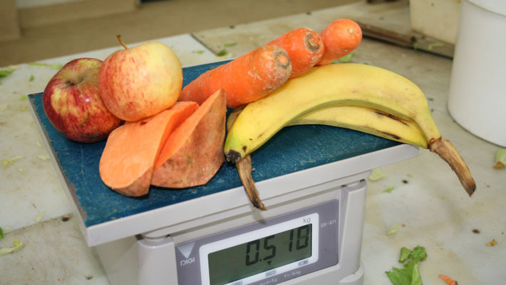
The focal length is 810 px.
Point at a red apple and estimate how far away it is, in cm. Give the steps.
Location: (140, 81)
Edges: (102, 98), (179, 62)
Size in pixels = √((179 − 102)² + (98 − 62)²) = 85 px
Actual size ≈ 6.9 cm
Depth = focal length × actual size ÷ size in pixels = 810 × 6.9 ÷ 85 = 65.8 cm
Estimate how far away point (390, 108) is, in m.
0.72
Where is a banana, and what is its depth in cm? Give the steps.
Location: (340, 93)
Edges: (246, 106), (430, 113)
Size in pixels = √((430 − 246)² + (113 − 106)²) = 184 px
Actual size ≈ 16.1 cm
Depth = focal length × actual size ÷ size in pixels = 810 × 16.1 ÷ 184 = 70.9 cm
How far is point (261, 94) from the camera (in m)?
0.69
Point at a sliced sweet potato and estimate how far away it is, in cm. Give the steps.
Location: (139, 149)
Edges: (107, 186), (181, 102)
Size in pixels = √((181 − 107)² + (186 − 102)²) = 112 px
Actual size ≈ 8.9 cm
Depth = focal length × actual size ÷ size in pixels = 810 × 8.9 ÷ 112 = 64.4 cm
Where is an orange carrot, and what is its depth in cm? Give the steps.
Location: (243, 77)
Edges: (179, 98), (290, 63)
Size in pixels = √((290 − 179)² + (98 − 63)²) = 116 px
Actual size ≈ 9.8 cm
Depth = focal length × actual size ÷ size in pixels = 810 × 9.8 ÷ 116 = 68.4 cm
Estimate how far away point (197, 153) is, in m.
0.65
